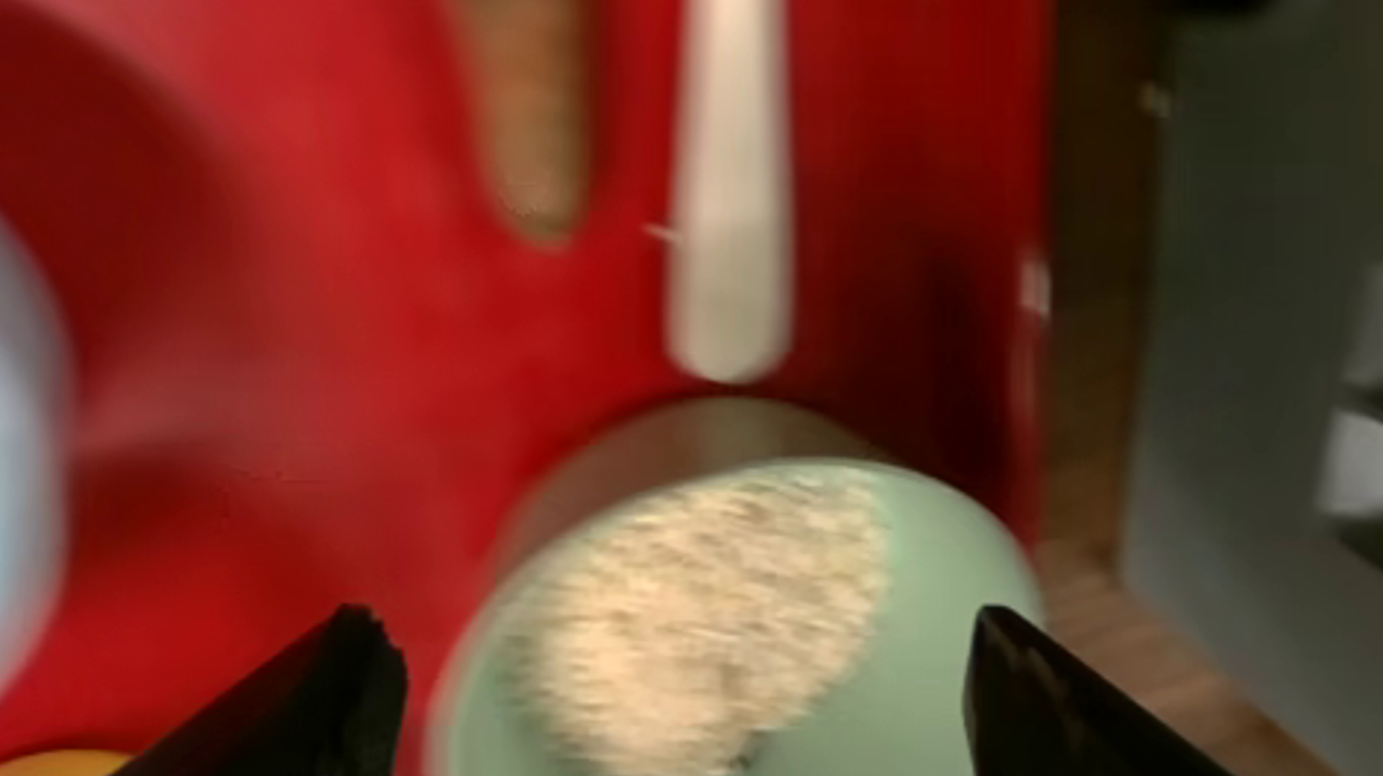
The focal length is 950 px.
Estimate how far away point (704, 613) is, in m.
0.215
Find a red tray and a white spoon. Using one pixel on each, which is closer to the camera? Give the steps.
Red tray: at (159, 51), depth ≈ 15.5 cm
White spoon: at (731, 262), depth ≈ 18.8 cm
Depths: 15.5 < 18.8
Answer: red tray
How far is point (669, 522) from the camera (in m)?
0.208
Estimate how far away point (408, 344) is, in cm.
18.5
